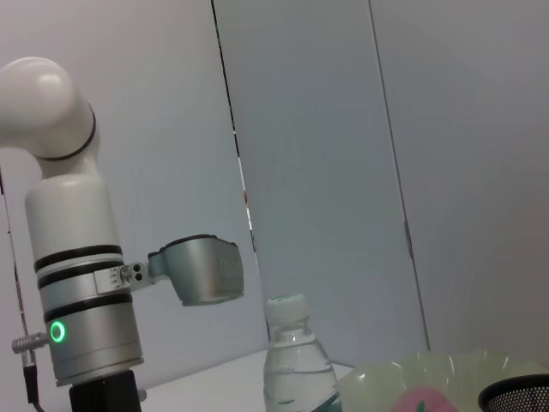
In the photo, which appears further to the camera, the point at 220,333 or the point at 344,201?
the point at 220,333

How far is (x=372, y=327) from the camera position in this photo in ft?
2.417

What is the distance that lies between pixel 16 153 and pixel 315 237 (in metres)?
0.475

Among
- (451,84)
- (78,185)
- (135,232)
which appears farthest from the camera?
(135,232)

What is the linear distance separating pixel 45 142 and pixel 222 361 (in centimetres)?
66.7

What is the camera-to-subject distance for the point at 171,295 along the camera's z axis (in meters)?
0.905

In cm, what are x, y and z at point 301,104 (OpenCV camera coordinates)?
(3.3, -15.8, 79.2)

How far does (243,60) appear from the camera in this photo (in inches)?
35.98

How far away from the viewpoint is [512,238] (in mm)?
532

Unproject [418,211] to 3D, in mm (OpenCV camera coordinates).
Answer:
(167, 5, 630)

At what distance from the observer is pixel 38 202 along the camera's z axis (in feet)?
1.162

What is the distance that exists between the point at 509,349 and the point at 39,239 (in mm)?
471

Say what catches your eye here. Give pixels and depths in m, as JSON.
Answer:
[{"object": "plate", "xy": [403, 377], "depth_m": 0.588}, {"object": "bottle", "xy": [296, 360], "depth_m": 0.397}]

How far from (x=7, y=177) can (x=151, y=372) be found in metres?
0.387

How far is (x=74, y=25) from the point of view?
2.792 feet

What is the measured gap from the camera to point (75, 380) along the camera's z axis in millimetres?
329

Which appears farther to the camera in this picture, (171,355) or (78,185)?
(171,355)

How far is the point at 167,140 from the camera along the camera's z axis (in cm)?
91.6
